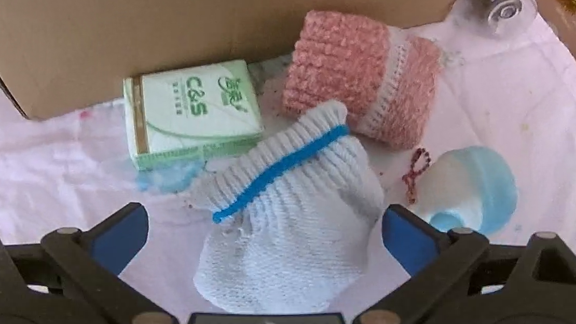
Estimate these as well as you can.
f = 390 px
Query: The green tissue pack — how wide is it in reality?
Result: 63 mm
